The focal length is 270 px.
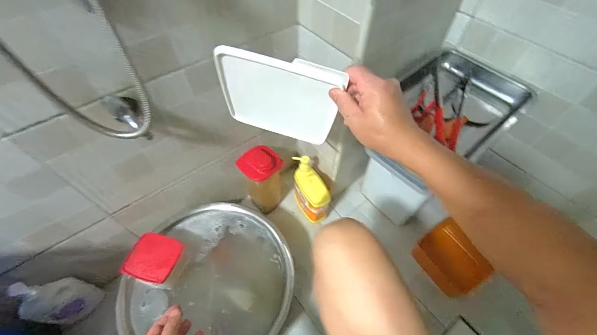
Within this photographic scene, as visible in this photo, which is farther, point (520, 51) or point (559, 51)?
point (520, 51)

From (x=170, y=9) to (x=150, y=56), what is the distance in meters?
0.086

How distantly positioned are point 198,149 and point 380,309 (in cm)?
59.7

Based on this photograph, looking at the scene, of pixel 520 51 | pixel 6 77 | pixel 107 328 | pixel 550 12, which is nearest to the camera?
pixel 6 77

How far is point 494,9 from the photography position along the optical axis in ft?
2.128

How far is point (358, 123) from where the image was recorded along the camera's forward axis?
350mm

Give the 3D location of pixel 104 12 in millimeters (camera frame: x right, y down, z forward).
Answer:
(-260, -208, 362)

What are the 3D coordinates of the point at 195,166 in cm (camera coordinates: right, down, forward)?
(-30.6, -0.2, 80.3)

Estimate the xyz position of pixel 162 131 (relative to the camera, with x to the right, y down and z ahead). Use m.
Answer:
(-0.321, -0.084, 0.637)

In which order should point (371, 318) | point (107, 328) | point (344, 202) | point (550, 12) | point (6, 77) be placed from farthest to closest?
point (344, 202) > point (107, 328) > point (550, 12) > point (6, 77) > point (371, 318)

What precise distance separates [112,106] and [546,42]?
2.979 feet

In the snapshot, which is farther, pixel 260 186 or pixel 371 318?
pixel 260 186

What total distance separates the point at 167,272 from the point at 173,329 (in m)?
0.294

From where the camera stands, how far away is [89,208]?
0.658m

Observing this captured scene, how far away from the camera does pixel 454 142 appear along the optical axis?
561 millimetres

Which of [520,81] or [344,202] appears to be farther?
[344,202]

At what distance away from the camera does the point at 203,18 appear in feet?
1.687

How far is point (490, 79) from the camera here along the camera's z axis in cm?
72.0

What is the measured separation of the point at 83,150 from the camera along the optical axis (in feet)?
1.885

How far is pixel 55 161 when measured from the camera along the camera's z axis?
0.531 m

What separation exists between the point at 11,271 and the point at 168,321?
45.9cm

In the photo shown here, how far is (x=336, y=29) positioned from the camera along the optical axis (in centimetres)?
57.5

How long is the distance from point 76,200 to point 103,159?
112 millimetres
